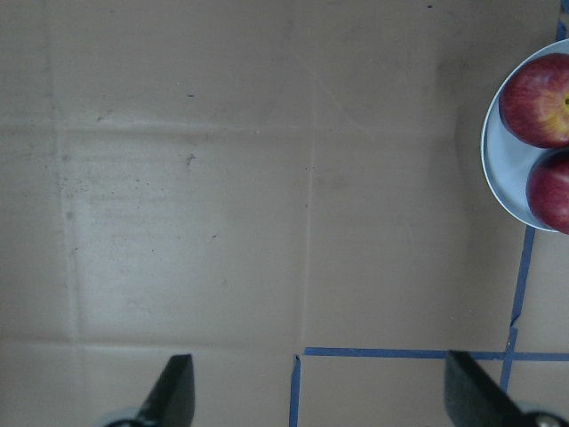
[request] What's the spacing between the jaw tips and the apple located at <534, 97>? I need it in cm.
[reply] 30.0
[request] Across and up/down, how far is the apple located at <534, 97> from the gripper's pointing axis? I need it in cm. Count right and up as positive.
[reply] (19.0, 13.2)
